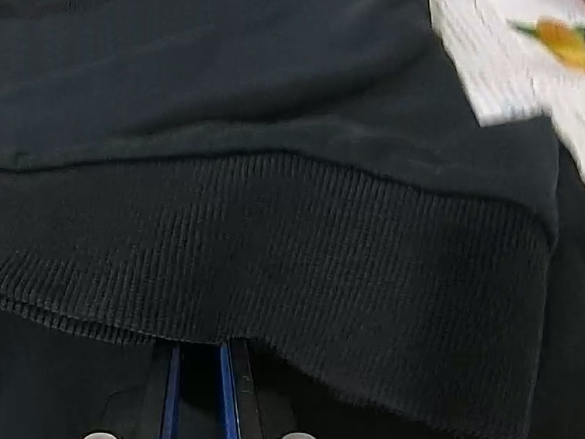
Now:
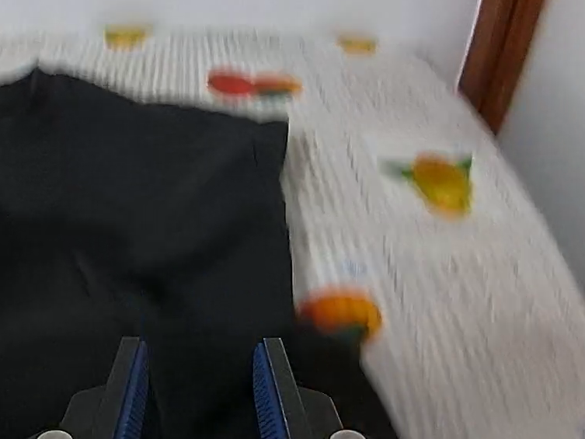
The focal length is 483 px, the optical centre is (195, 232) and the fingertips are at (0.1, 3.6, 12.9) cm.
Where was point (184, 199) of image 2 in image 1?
[339, 33]
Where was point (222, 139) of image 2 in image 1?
out of view
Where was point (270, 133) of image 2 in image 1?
out of view
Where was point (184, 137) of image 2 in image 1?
out of view
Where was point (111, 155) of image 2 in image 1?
[246, 1]
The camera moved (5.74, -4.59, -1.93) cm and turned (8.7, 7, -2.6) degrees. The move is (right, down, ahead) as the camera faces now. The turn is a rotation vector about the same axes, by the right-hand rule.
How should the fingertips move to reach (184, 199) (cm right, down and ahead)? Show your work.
In image 1: (339, 33)
Lens distortion: too large to triangulate
Estimated depth ≈ 27.1 cm
Right of the camera = (x − centre x) × depth / focal length = (184 − 195) × 27.1 / 483 = -0.6 cm
Down from the camera = (y − centre y) × depth / focal length = (199 − 232) × 27.1 / 483 = -1.9 cm
From the fingertips = (right, down, depth) − fingertips = (-0.6, -1.9, 27.1) − (0.1, 3.6, 12.9) = (-0.7, -5.5, 14.2) cm
Between the fingers? no
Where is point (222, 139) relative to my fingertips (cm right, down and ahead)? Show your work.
In image 1: out of view, so can't triangulate
Estimated depth ≈ 30.7 cm
Right of the camera = (x − centre x) × depth / focal length = (222 − 195) × 30.7 / 483 = 1.7 cm
Down from the camera = (y − centre y) × depth / focal length = (139 − 232) × 30.7 / 483 = -5.9 cm
From the fingertips = (right, down, depth) − fingertips = (1.7, -5.9, 30.7) − (0.1, 3.6, 12.9) = (1.6, -9.5, 17.8) cm
Between the fingers? no
